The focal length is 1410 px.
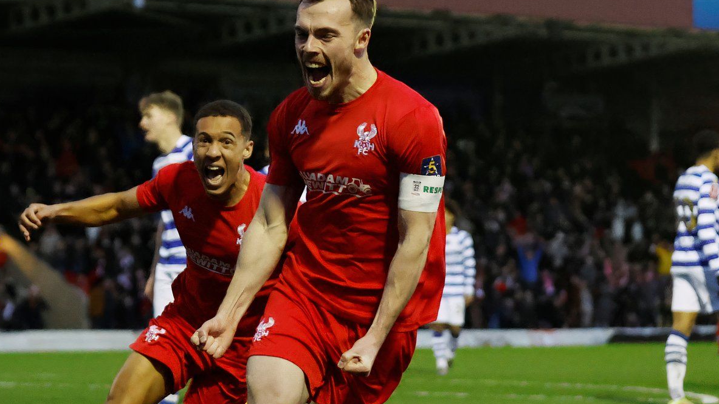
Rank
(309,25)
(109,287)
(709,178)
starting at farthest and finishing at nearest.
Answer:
(109,287)
(709,178)
(309,25)

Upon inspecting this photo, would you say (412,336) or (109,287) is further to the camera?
(109,287)

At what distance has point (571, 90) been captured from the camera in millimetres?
39489

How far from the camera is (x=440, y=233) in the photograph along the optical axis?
18.3 feet

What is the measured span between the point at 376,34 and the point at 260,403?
28683 mm

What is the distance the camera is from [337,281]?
5.48 m

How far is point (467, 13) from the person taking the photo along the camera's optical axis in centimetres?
3040

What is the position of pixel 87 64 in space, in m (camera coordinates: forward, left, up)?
(34.04, 6.60, 3.35)

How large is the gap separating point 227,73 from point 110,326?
11.9 metres

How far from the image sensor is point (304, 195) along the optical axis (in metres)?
5.95

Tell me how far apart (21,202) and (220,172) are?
69.4 ft

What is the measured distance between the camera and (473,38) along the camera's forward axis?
108ft

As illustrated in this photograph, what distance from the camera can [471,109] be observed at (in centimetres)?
3831

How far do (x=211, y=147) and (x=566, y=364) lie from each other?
14.1 meters

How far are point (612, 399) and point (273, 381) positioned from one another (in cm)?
877

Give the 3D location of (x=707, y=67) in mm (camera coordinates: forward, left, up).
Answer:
(38287, -9229, 3585)

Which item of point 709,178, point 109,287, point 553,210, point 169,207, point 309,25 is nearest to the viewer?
point 309,25

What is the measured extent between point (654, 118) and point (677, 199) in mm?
28093

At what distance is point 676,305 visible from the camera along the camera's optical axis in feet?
40.6

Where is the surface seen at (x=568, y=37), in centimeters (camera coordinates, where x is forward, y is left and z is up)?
(3356, -489, 386)

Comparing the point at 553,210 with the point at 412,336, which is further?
the point at 553,210

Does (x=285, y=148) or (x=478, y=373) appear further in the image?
(x=478, y=373)

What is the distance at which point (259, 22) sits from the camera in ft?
102
